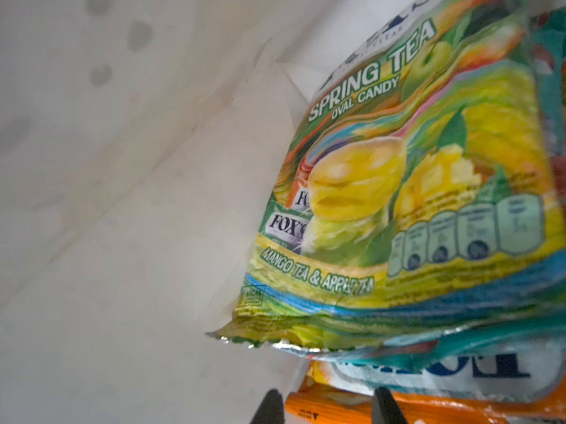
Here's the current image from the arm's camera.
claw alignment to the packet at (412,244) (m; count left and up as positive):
-0.024, +0.044
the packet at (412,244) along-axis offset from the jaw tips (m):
0.013
